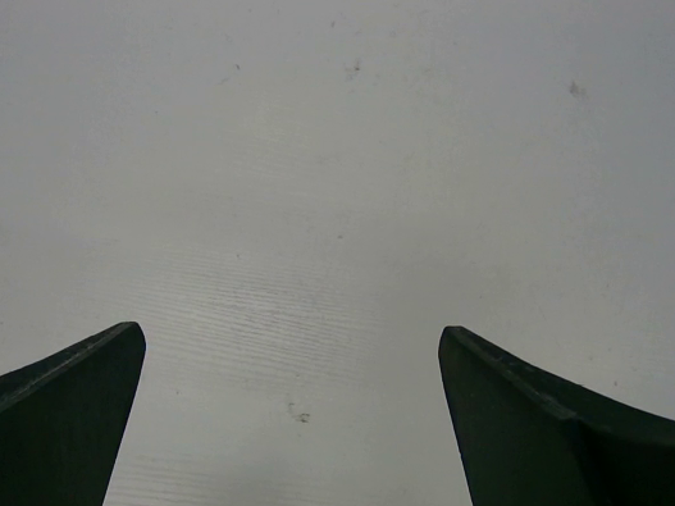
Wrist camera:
Depth comparison of the spot at pixel <525, 447> and the spot at pixel <349, 328>: the farther is the spot at pixel <349, 328>.
Of the spot at pixel <583, 256> and the spot at pixel <386, 465>, the one farther from the camera is the spot at pixel <583, 256>.
The estimated depth of the spot at pixel <642, 291> from the camera is thirty-nine centimetres.
